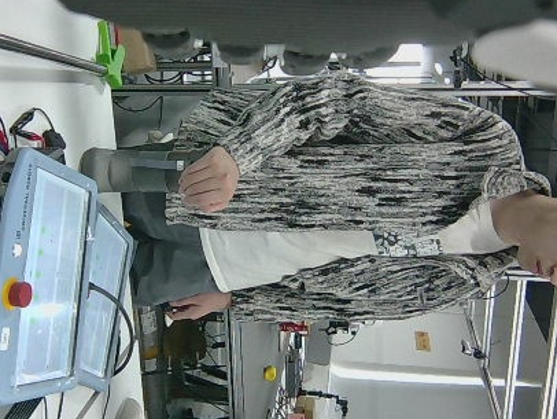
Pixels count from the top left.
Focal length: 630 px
For this photo, is the spot at pixel (196,223) or the spot at pixel (52,25) closer to the camera? Answer in a sentence. Between the spot at pixel (196,223) and the spot at pixel (52,25), the one closer to the camera is the spot at pixel (52,25).
Which is the far one, the spot at pixel (83,267) or the spot at pixel (270,304)? Answer in a sentence. Of the spot at pixel (83,267) and the spot at pixel (270,304), the more remote from the camera is the spot at pixel (270,304).
For this photo, is the spot at pixel (316,153) or the spot at pixel (93,188) closer to the camera? Answer in a sentence. Between the spot at pixel (316,153) and the spot at pixel (93,188), the one that comes first in depth is the spot at pixel (93,188).
How much is the distance from the seated person at (351,204) to the spot at pixel (498,127)? Roughly is fine. Answer in a sentence. The actual distance between the seated person at (351,204) and the spot at pixel (498,127) is close to 28 cm.
